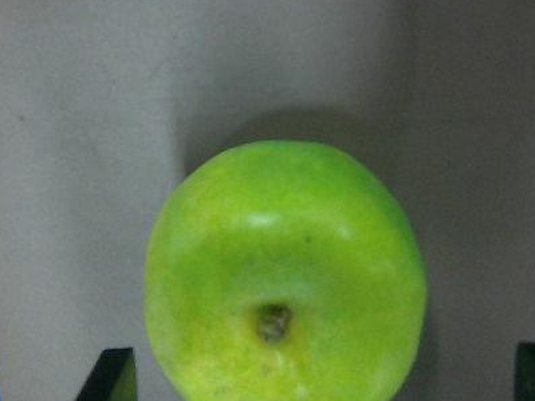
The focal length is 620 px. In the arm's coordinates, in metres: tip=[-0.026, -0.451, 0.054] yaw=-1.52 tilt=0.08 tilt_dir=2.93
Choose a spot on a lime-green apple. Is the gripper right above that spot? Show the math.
Lime-green apple: pixel (286, 287)
Where the gripper would land: (321, 359)
Offset right in the picture ≈ -0.009 m
Offset up in the picture ≈ 0.019 m
Picture right, in the arm's axes = (cos(yaw), sin(yaw)) = (cos(-1.52), sin(-1.52)) = (0.051, -0.999)
Picture up, in the arm's axes = (-sin(yaw), cos(yaw)) = (0.999, 0.051)
Move = offset right × picture right + offset up × picture up = -0.009 × (0.051, -0.999) + 0.019 × (0.999, 0.051) = (0.019, 0.010) m
Goal = tip + move = (-0.026, -0.451) + (0.019, 0.010) = (-0.007, -0.441) m
Distance to move = √(0.019² + 0.010²) = 0.021 m
Lined up (within 0.02 m)? 0.021 ≥ 0.02, so no
